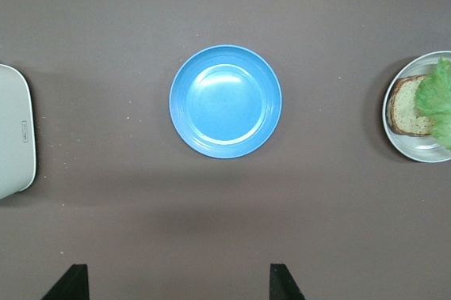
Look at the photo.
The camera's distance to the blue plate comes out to 0.558 m.
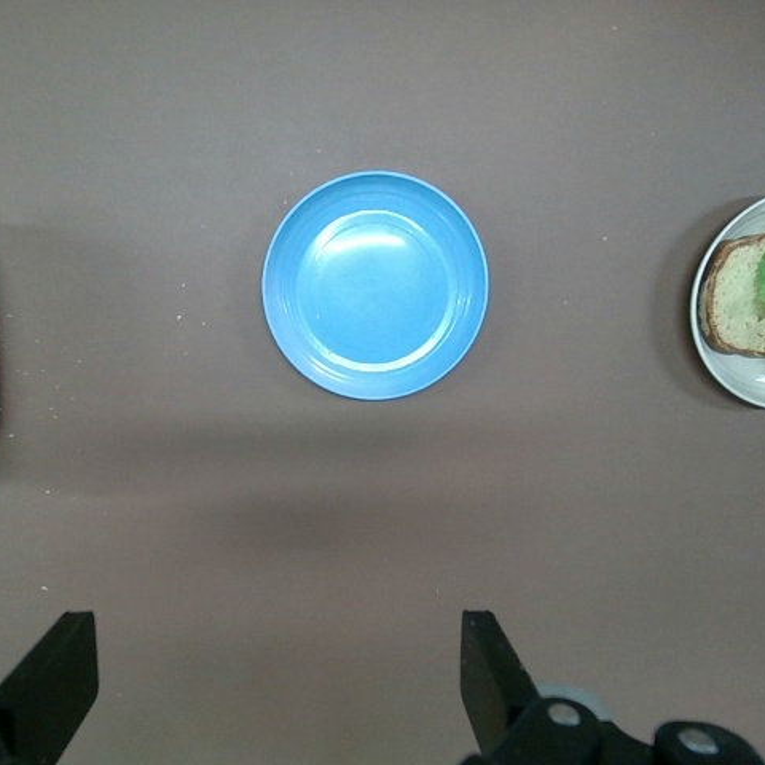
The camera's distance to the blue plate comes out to 0.559 m.
